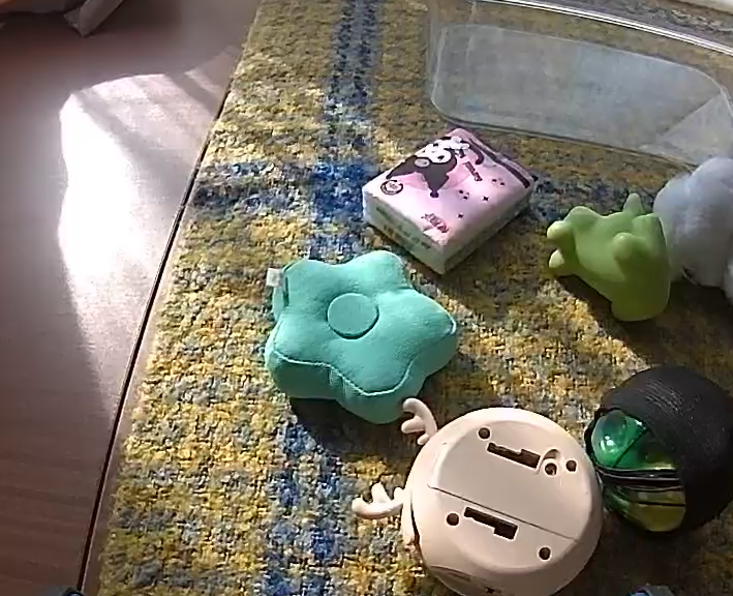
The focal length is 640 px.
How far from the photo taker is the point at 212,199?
277 millimetres

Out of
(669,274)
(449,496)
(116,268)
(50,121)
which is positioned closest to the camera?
(449,496)

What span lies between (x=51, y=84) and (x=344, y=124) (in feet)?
0.641

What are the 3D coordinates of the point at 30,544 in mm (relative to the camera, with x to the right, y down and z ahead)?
(-119, 82, 188)

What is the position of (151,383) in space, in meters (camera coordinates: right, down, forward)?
(-0.079, 0.030, 0.225)

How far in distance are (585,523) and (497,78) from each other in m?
0.200

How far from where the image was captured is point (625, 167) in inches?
11.30

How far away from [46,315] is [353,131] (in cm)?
16.3

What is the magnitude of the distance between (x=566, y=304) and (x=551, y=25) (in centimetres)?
12.1

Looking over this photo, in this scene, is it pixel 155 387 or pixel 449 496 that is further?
pixel 155 387

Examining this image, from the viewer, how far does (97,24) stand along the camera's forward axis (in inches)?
15.04

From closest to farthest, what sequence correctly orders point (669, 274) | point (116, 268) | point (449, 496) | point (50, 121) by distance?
point (449, 496) < point (669, 274) < point (116, 268) < point (50, 121)

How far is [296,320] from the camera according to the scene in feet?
0.703

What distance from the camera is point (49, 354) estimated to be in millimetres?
233

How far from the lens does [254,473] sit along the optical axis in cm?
20.4

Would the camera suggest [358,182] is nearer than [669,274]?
No

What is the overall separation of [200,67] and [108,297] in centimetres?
16.4

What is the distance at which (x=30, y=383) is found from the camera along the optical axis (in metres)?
0.226

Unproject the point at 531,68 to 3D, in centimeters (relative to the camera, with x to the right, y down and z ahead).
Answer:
(7.4, -10.6, 27.0)

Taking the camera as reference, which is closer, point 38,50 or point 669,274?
point 669,274

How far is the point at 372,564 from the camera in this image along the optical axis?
18.5 centimetres

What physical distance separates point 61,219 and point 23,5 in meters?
0.243

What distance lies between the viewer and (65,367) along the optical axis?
22.9 cm
